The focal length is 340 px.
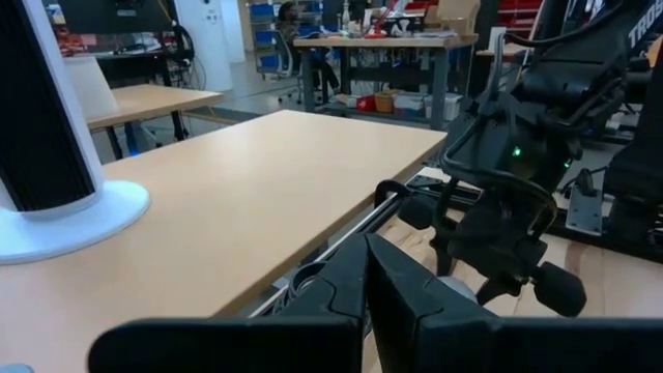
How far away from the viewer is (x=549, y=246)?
55.2cm

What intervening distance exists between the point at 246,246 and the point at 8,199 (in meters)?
0.43

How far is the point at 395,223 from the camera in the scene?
621mm

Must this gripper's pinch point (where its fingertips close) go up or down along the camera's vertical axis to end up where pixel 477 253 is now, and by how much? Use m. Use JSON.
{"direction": "down", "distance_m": 0.041}

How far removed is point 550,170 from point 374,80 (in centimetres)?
274.0

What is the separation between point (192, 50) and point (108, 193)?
6.488ft

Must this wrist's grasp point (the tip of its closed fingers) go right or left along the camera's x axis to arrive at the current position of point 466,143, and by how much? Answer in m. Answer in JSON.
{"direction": "right", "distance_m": 0.104}

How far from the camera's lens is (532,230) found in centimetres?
31.3

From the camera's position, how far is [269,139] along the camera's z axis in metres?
1.07

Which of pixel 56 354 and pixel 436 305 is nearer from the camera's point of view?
pixel 436 305

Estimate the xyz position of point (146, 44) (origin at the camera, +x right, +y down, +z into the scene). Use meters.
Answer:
(-1.269, -0.982, 2.246)

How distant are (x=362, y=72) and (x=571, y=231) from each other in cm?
260.2

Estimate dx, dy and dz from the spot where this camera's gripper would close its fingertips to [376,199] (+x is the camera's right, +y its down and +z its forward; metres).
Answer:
(0.076, 0.001, 0.579)

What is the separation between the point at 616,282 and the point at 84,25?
2.73m

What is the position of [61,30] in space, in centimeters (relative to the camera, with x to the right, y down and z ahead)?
(-170.7, -99.4, 207.8)

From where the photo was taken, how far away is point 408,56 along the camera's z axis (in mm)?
2666

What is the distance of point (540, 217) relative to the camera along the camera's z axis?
0.30m

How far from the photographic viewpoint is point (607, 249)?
0.54 metres

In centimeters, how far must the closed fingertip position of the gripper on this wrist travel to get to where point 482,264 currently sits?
24.7

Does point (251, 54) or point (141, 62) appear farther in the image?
point (251, 54)

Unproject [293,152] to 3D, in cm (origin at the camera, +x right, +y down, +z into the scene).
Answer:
(-11.6, -10.4, 95.8)

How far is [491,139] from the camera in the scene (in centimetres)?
27.3

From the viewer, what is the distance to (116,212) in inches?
25.42

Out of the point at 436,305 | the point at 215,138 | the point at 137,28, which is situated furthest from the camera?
the point at 137,28

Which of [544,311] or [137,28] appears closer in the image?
[544,311]

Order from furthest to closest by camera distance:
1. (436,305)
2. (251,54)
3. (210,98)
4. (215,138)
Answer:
(251,54)
(210,98)
(215,138)
(436,305)

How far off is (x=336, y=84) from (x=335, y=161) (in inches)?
101.94
